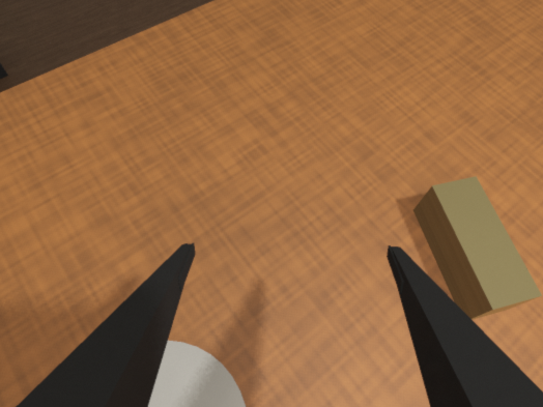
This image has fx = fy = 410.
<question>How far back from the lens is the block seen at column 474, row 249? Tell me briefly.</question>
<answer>Depth: 24.4 centimetres.</answer>
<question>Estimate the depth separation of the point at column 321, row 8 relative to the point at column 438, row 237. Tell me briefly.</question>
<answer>Just about 12.5 centimetres.</answer>
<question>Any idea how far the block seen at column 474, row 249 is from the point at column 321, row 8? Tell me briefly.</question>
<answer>About 27.7 centimetres, straight-line.</answer>
